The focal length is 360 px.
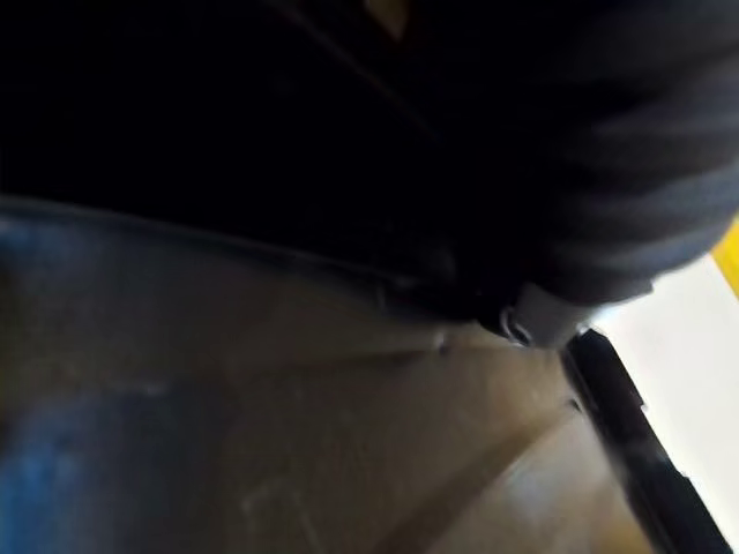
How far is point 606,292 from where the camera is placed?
0.088 metres

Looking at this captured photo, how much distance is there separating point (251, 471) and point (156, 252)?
45mm

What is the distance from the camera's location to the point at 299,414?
0.078 meters

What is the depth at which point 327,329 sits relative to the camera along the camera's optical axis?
9.0 centimetres

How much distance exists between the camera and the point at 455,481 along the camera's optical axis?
0.103 meters

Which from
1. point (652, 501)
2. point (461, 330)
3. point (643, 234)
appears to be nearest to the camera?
point (643, 234)

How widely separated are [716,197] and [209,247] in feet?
0.326

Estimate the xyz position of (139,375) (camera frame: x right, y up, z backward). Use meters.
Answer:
(-0.040, -0.013, -0.062)

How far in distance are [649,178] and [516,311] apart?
0.156 ft

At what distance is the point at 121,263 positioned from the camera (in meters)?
0.065

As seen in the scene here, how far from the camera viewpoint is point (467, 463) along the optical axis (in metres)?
0.107

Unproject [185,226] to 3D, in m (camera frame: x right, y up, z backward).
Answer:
(-0.038, 0.014, -0.072)

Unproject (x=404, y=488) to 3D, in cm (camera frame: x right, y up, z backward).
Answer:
(0.7, -4.8, -9.0)

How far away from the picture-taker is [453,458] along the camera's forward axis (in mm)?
105

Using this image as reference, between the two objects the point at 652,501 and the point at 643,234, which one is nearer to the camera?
the point at 643,234

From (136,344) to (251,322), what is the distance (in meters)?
0.021

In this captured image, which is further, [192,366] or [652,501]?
[652,501]

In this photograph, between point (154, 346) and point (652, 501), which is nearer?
point (154, 346)

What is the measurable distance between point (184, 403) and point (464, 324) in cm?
8.9

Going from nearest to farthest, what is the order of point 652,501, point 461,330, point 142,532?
point 142,532, point 461,330, point 652,501

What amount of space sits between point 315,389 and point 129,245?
0.046 meters

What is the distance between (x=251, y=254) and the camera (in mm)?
81

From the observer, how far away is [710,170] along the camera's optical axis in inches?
2.53
